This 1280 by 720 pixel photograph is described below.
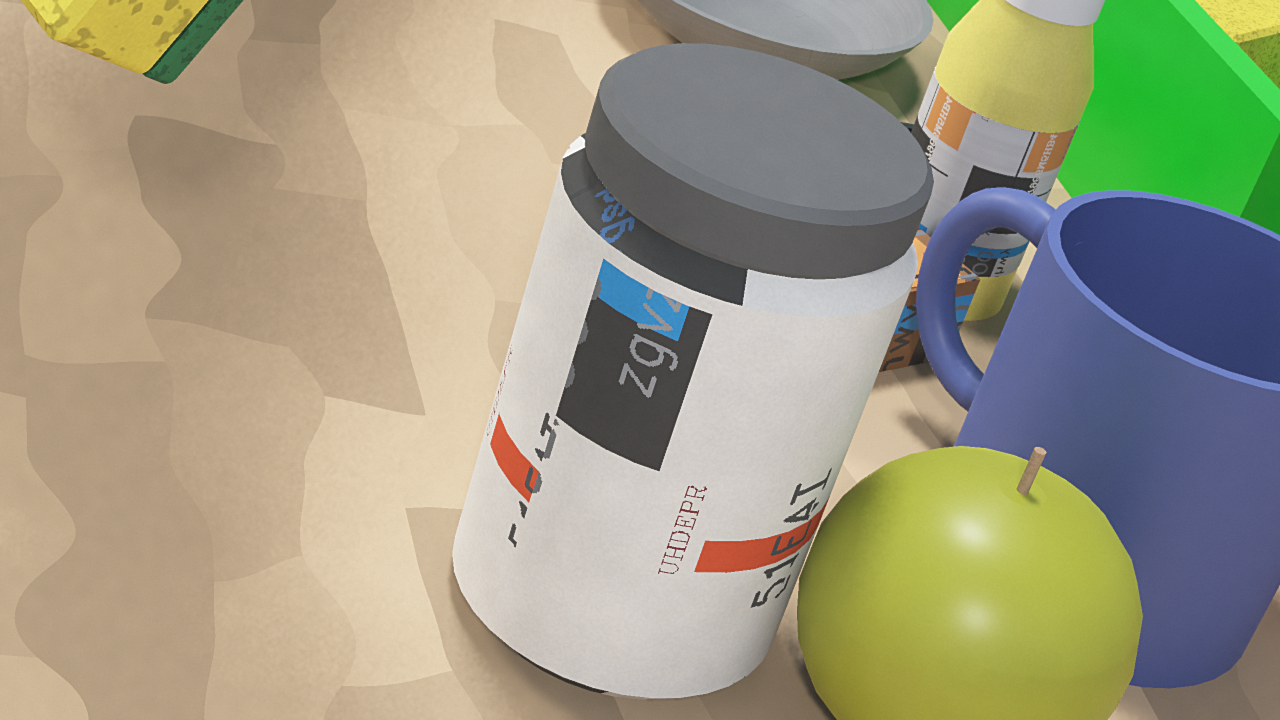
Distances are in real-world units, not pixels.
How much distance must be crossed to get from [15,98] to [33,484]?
16.7cm

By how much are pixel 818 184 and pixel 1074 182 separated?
33.7 centimetres

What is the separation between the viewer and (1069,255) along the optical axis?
21.34 inches

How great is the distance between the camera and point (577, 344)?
1.415 ft

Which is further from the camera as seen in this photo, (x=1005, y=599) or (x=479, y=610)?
(x=479, y=610)

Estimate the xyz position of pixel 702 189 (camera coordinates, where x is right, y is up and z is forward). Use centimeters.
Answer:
(1.1, 3.1, 40.7)

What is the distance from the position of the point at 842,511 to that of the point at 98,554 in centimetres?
15.3

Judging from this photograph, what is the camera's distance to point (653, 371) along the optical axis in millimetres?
424

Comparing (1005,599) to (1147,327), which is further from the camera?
(1147,327)

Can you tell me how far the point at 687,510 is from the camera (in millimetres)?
438

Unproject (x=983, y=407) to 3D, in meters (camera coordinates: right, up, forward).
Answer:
(0.080, -0.011, 0.530)

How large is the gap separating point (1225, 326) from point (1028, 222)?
0.189ft

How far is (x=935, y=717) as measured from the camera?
0.443 meters

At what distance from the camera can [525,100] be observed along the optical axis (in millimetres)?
689

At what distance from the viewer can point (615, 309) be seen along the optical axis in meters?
0.422

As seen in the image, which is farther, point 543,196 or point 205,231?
point 543,196

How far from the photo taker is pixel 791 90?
1.472 feet
